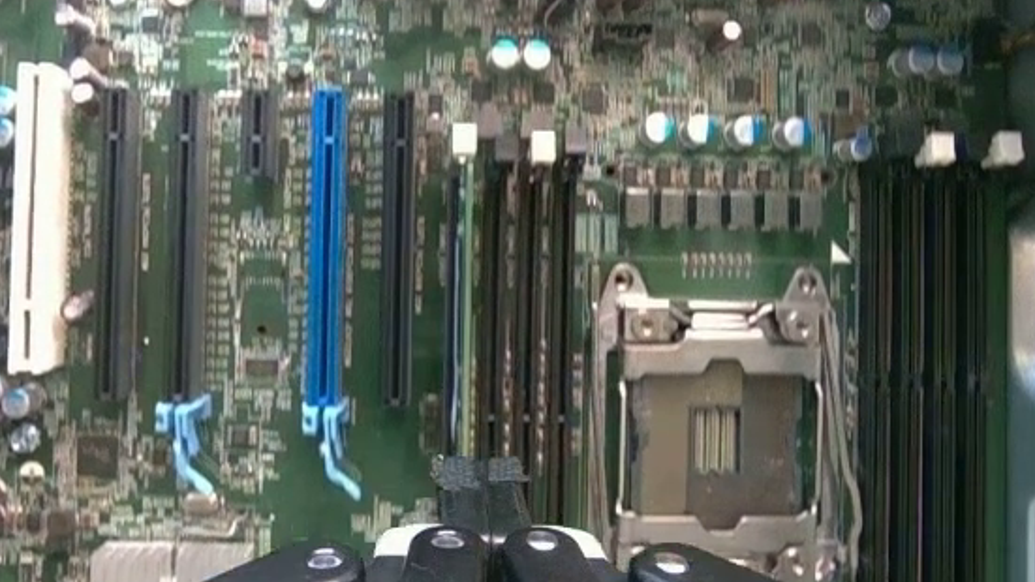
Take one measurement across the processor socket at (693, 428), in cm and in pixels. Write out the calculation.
Physical size ≈ 7.1 cm
Edge pixels: (593, 426), (824, 431)
Size in the image = √((824 - 593)² + (431 - 426)²) = 231 px
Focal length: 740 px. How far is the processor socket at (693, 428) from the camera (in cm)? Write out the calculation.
Depth = focal length · physical size / size in the image = 740 · 7.1 / 231 = 22.7 cm
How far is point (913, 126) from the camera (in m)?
0.22
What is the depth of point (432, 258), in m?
0.22
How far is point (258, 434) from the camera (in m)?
0.22
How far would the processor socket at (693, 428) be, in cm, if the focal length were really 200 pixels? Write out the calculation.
Depth = focal length · physical size / size in the image = 200 · 7.1 / 231 = 6.1 cm
